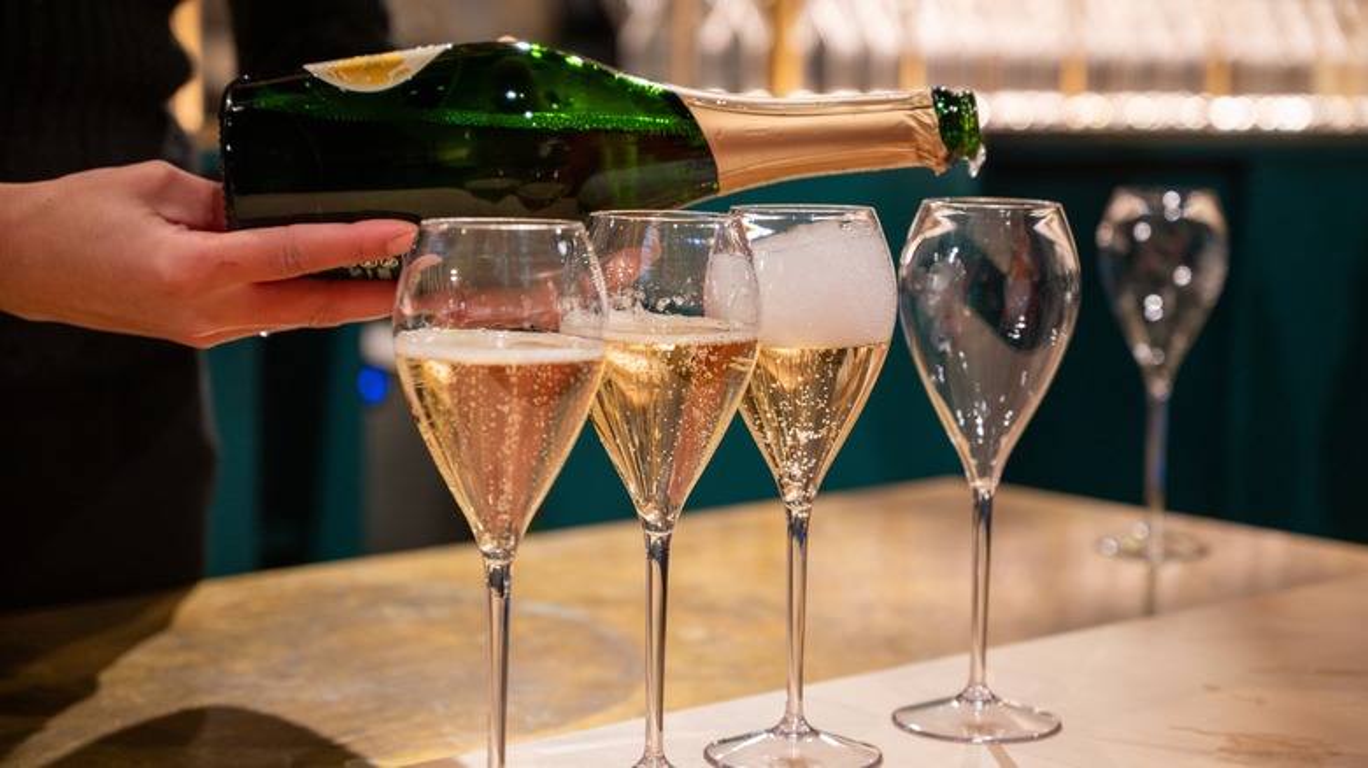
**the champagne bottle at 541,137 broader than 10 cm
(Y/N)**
N

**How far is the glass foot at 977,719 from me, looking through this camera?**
95.2 cm

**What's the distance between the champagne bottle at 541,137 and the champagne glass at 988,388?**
23.5 cm

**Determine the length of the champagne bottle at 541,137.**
32.5 cm

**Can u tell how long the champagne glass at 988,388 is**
21.5 cm

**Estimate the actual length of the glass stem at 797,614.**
8.7 cm

